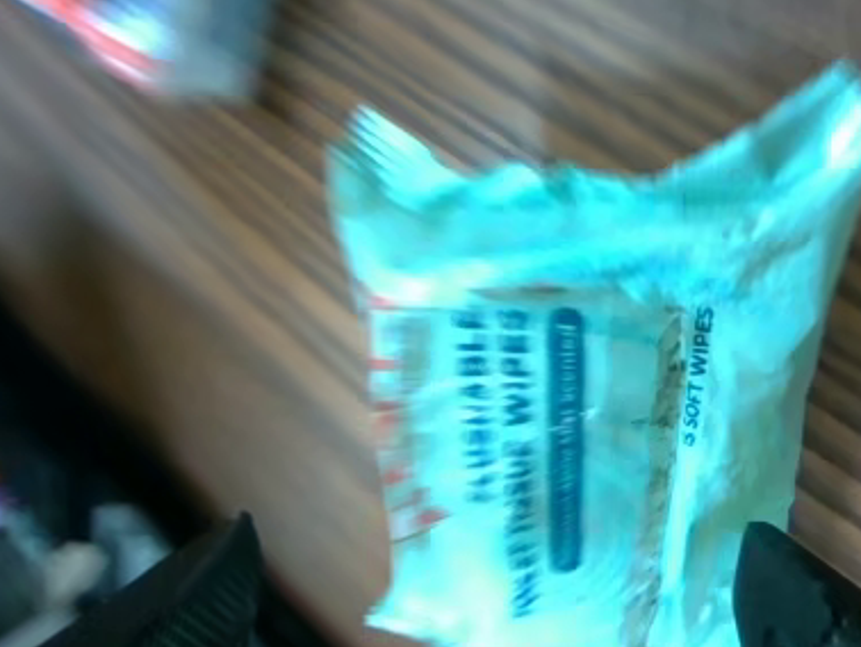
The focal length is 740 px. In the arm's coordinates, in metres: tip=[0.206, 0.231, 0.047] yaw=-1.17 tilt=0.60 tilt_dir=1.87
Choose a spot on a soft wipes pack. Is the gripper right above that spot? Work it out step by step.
Soft wipes pack: pixel (570, 402)
Spot straight below the gripper: (574, 475)
Gap right in the picture ≈ -0.001 m
Gap up in the picture ≈ 0.013 m
Picture right, in the arm's axes = (cos(yaw), sin(yaw)) = (cos(-1.17), sin(-1.17)) = (0.390, -0.921)
Picture up, in the arm's axes = (-sin(yaw), cos(yaw)) = (0.921, 0.390)
Move = gap right * picture right + gap up * picture up = -0.001 * (0.390, -0.921) + 0.013 * (0.921, 0.390) = (0.012, 0.006) m
Goal = tip + move = (0.206, 0.231) + (0.012, 0.006) = (0.218, 0.237) m
Distance to move = sqrt(0.012^2 + 0.006^2) = 0.013 m
Lined up (within 0.02 m)? 0.013 < 0.02, so yes
